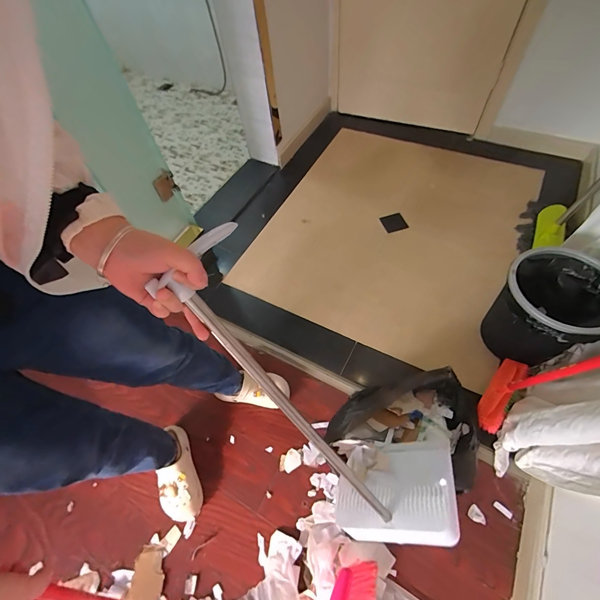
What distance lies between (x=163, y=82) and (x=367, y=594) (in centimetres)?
296.6

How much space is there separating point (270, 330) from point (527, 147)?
1392mm

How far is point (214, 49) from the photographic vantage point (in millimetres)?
1960

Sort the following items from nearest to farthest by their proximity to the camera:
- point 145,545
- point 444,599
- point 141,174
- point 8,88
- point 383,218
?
1. point 8,88
2. point 444,599
3. point 145,545
4. point 141,174
5. point 383,218

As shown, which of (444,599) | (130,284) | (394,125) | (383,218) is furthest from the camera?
(394,125)

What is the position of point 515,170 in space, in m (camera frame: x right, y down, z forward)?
(0.954, -0.571, 1.405)

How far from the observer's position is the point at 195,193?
5.254 feet

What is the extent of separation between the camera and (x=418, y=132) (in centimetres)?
164.8

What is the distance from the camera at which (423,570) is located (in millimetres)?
766

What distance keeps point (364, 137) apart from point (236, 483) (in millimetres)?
1723

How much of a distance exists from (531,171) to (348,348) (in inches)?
44.20

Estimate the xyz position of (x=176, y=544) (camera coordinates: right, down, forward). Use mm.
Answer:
(-329, 648, 842)

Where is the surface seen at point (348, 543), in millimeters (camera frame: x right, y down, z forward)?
(120, 610, 794)

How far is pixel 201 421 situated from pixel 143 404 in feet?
0.644

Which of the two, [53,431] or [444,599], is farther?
[444,599]

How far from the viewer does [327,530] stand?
32.26 inches

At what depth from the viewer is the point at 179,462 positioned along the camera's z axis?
0.889 meters

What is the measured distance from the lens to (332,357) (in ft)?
3.799

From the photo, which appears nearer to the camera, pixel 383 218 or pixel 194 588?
pixel 194 588

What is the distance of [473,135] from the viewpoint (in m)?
1.514

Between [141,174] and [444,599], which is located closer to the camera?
[444,599]

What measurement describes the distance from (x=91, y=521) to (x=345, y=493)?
743 mm

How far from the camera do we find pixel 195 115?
199.9 cm
